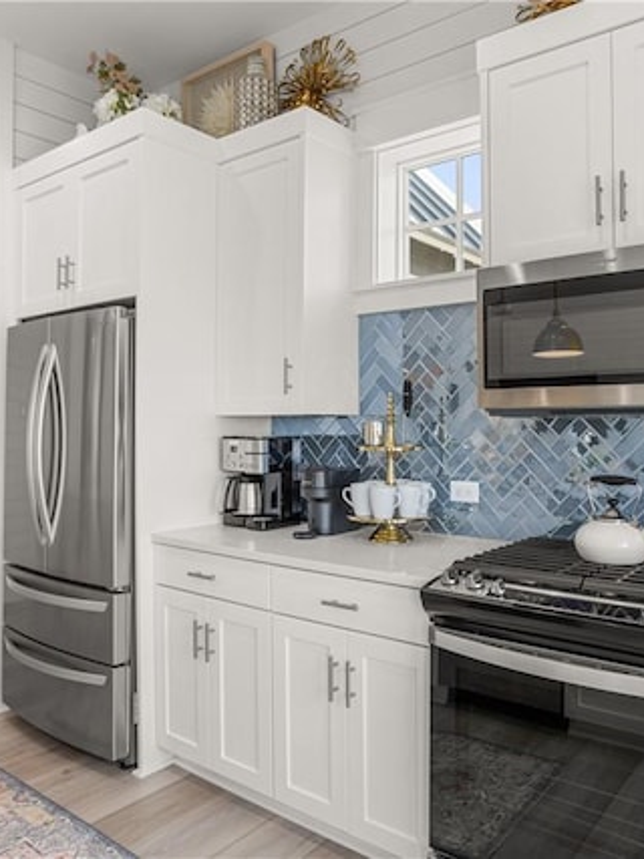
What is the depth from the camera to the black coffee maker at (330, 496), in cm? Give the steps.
Opposite edges: (327, 465), (327, 536)
Actual span across the line of sight ≈ 26.5 cm
Span in the image = 536 - 465 = 71 px
Focal length ≈ 690 px
Depth = focal length * actual span / span in the image = 690 * 26.5 / 71 = 257.5 cm
